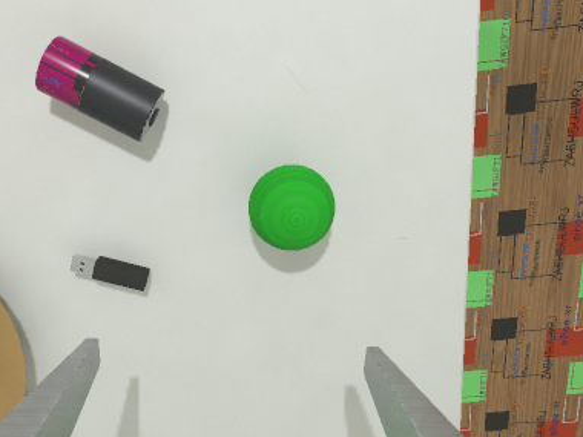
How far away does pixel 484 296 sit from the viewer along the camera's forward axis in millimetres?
1314

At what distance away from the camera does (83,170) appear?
22.4 cm

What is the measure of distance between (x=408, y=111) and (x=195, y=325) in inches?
6.09

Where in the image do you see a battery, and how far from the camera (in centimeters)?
[98,88], 19.1 centimeters

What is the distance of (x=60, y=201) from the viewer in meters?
0.23

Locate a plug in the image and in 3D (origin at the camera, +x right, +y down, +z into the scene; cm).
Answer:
(111, 272), at (-9.2, 2.7, 22.9)

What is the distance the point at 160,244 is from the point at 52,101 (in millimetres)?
87

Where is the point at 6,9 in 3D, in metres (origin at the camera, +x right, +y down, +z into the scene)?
(-0.129, -0.095, 0.200)

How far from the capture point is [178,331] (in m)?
0.26

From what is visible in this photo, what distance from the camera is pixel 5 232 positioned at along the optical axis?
227 mm

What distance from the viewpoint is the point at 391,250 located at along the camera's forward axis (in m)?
0.26

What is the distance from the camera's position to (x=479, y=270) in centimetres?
129.1

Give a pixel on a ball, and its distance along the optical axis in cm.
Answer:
(292, 207), 20.2 cm

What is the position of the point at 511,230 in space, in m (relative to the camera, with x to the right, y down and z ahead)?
(0.533, 0.033, 1.270)

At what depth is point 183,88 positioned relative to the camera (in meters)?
0.22
